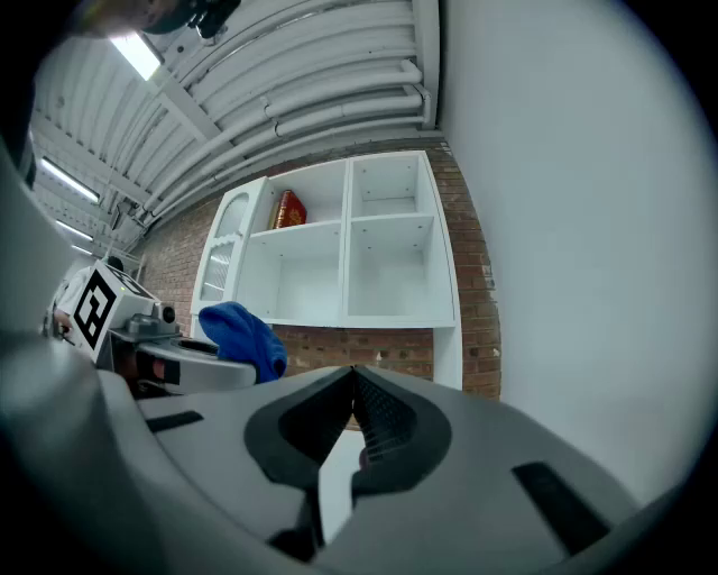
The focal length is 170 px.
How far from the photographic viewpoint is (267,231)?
1.906 feet

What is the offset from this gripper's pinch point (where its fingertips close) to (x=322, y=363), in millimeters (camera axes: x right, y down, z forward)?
(-150, 300, 614)

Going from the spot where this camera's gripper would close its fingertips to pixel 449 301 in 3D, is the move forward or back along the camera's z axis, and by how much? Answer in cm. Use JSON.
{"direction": "forward", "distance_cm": 29.1}

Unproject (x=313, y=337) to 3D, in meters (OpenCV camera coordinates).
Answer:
(-0.204, 0.243, 0.759)

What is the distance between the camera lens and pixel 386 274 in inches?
27.63

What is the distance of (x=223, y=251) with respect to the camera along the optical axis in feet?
2.00

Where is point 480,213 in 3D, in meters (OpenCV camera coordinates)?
(0.621, -0.359, 0.709)

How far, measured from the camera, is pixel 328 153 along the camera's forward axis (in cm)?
110.4

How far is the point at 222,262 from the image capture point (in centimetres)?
59.3

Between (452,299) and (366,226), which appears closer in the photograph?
(452,299)

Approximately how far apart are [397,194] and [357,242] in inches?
15.20

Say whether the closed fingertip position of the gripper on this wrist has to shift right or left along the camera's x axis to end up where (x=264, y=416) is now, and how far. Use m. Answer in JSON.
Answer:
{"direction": "left", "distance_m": 0.025}

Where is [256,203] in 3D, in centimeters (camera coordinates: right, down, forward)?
(-43.5, -35.1, 62.9)

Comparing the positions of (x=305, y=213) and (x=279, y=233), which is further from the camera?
(x=305, y=213)

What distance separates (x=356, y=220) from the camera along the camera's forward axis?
0.51m

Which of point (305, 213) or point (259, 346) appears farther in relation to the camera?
point (305, 213)

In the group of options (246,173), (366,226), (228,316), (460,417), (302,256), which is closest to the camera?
(460,417)

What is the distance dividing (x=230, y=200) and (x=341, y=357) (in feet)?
3.08

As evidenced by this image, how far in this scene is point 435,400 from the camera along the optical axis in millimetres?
61

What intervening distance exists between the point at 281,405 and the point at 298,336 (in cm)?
78.9

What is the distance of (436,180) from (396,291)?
72.2cm

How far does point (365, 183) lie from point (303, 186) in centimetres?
29.5

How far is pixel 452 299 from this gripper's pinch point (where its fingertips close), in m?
0.38

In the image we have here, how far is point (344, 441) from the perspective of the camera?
534 mm

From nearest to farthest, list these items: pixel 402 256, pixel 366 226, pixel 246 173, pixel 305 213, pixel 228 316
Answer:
pixel 228 316 < pixel 366 226 < pixel 402 256 < pixel 305 213 < pixel 246 173

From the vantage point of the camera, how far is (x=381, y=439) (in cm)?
7.3
